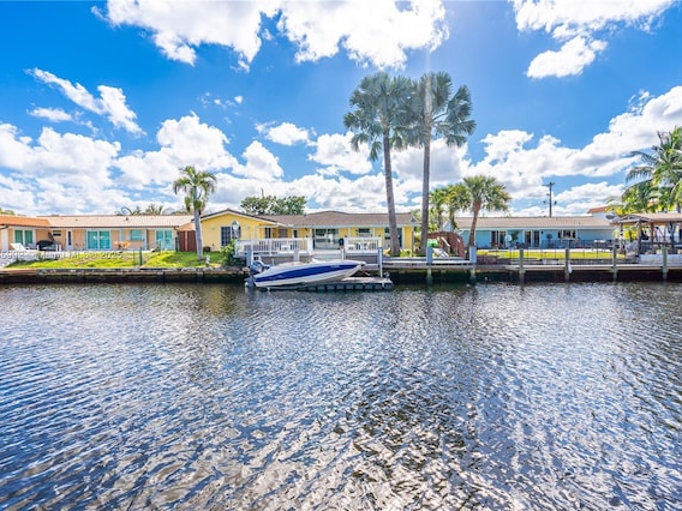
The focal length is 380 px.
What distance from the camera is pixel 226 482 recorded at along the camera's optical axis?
5222 millimetres

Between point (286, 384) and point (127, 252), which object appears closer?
point (286, 384)

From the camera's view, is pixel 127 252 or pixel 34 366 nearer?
pixel 34 366

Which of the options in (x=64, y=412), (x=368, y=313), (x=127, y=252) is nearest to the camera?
(x=64, y=412)

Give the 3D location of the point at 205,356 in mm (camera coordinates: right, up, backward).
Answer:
(-3712, -2797, -10564)

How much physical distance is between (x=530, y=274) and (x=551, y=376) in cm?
1792

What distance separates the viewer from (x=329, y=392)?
803 centimetres

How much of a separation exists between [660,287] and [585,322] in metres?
12.4

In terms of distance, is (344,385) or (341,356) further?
(341,356)

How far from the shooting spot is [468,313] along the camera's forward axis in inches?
615

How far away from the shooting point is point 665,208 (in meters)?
33.3

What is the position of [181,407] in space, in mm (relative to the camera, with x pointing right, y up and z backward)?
(-3099, -2967, -7500)

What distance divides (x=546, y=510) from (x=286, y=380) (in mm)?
5612

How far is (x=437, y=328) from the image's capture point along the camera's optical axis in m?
13.3

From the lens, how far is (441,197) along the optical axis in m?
40.7

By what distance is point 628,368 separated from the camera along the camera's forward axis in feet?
29.4

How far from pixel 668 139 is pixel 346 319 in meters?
38.8

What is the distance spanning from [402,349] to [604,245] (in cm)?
3225

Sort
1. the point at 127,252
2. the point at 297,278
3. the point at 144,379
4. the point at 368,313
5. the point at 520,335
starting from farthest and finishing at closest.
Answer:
the point at 127,252, the point at 297,278, the point at 368,313, the point at 520,335, the point at 144,379

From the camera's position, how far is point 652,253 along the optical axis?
25.8 meters

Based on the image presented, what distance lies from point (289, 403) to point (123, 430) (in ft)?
9.48

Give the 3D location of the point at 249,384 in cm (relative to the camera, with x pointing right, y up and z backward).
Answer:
(-205, -289, -855)

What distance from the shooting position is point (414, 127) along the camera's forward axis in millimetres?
30259
